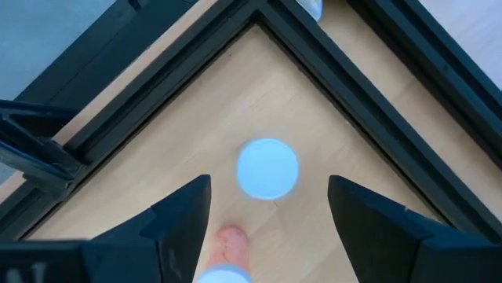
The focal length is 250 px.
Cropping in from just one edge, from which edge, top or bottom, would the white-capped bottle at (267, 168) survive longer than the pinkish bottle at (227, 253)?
Bottom

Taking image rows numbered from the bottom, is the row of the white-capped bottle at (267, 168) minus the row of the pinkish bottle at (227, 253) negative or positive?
Positive

